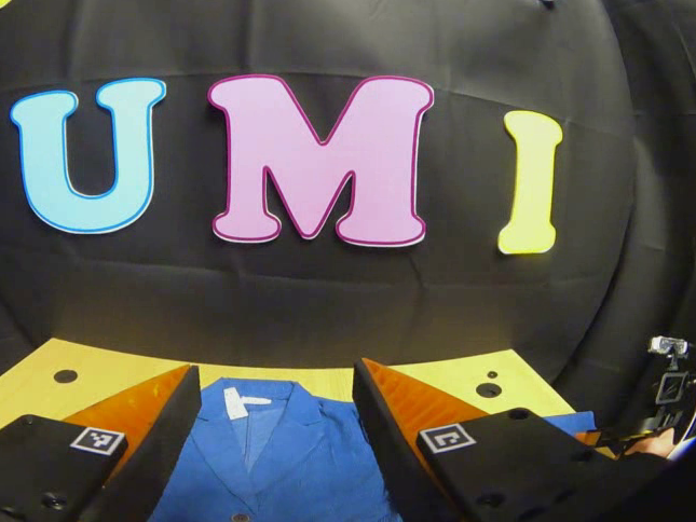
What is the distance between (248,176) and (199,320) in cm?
33.9

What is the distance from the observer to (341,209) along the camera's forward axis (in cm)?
55.5

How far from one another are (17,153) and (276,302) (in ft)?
2.080

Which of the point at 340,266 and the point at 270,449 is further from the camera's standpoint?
the point at 340,266

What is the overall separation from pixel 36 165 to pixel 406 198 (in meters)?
0.695

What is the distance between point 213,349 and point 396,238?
1.450 feet

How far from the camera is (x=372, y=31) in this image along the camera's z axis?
454 mm

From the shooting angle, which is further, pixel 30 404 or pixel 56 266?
pixel 56 266

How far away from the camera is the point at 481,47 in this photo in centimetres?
47.8

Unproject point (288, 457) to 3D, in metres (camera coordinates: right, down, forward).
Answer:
(-0.071, 0.356, 0.458)

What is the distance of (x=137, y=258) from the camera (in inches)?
21.68

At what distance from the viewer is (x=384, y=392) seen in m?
0.124

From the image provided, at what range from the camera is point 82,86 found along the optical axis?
1.299 feet

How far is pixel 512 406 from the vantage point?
1.960ft

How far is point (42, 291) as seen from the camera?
0.558m

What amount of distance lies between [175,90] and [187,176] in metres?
0.170

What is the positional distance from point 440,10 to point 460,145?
29.2 centimetres

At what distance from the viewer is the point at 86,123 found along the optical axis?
1.396 feet

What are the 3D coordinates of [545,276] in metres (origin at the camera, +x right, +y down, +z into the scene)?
(0.435, 0.052, 0.667)

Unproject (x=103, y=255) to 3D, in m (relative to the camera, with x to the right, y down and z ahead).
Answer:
(-0.462, 0.000, 0.538)
